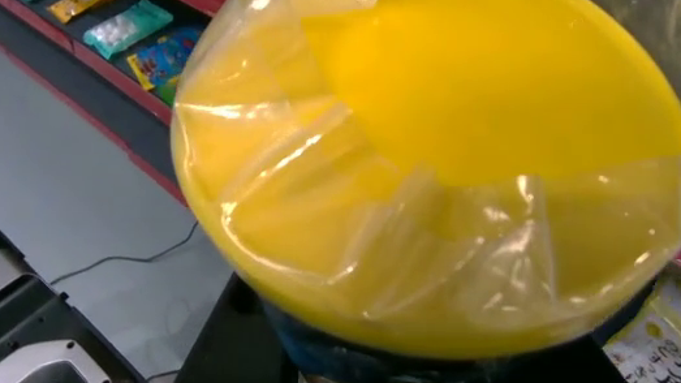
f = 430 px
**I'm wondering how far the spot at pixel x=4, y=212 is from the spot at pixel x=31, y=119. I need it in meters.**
Estimated: 0.40 m.

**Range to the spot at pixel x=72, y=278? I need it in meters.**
Approximately 1.33 m.

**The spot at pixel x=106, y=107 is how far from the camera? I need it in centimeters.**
About 151 cm.

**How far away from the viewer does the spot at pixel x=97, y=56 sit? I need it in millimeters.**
Approximately 1094 mm.

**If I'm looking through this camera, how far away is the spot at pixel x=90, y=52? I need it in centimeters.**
The depth is 111 cm.

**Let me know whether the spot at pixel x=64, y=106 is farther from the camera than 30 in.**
yes

